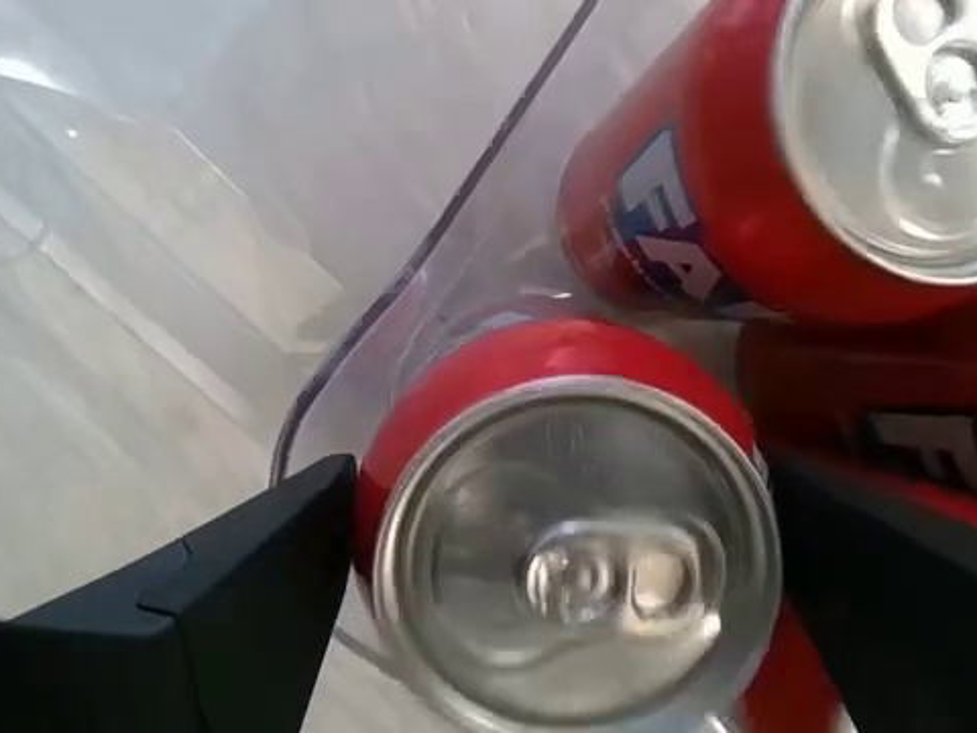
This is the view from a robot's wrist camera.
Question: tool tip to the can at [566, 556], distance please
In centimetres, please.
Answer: roughly 2.8 cm

